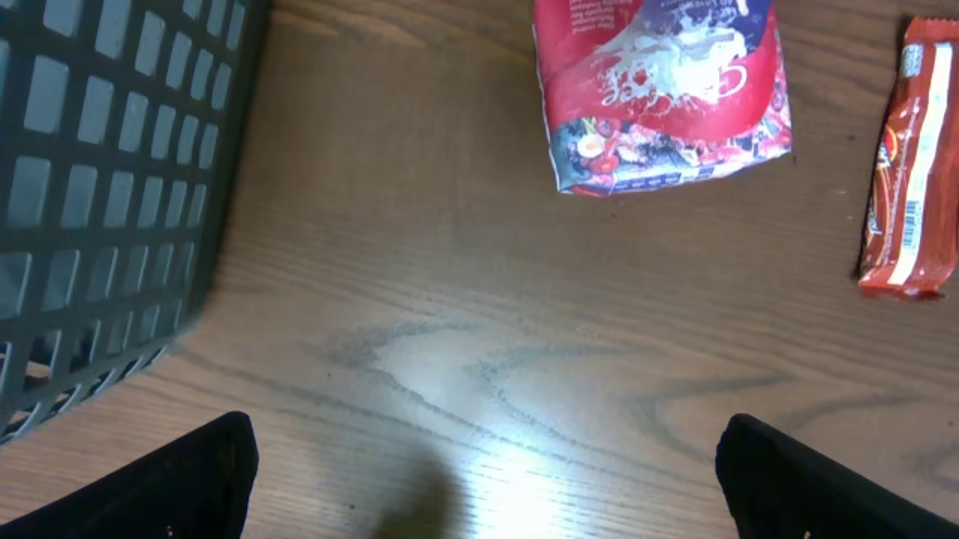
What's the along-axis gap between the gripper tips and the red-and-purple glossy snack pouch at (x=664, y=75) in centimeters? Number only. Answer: 21.2
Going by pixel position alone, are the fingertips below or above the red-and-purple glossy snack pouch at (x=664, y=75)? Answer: below
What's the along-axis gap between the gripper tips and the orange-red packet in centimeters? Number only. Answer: 22.7
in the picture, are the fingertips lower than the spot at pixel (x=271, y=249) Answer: yes
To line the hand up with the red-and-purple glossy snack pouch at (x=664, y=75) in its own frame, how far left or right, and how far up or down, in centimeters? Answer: right by 9.9 and up by 5.2
